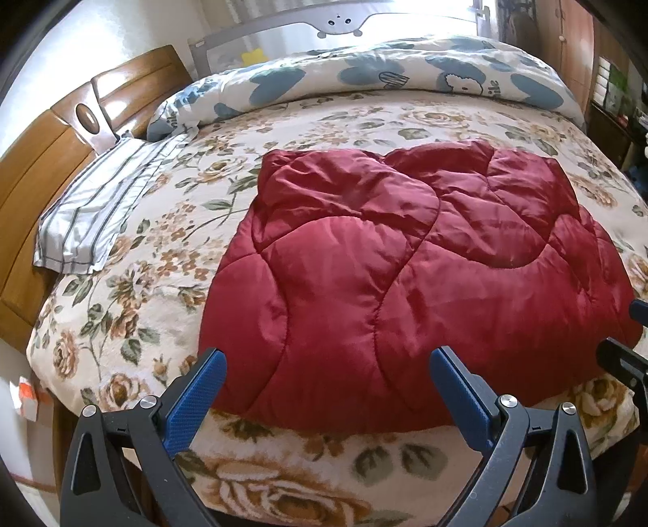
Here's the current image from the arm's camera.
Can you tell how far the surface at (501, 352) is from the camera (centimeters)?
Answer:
About 13.0 cm.
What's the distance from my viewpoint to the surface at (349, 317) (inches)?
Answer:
I'd estimate 6.5 in.
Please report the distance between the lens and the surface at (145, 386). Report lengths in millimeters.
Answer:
Its depth is about 257 mm.
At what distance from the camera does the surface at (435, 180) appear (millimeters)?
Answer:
The depth is 238 mm.
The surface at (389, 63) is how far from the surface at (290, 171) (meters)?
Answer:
It's about 0.765 m.
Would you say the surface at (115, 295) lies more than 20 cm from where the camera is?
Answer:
Yep.
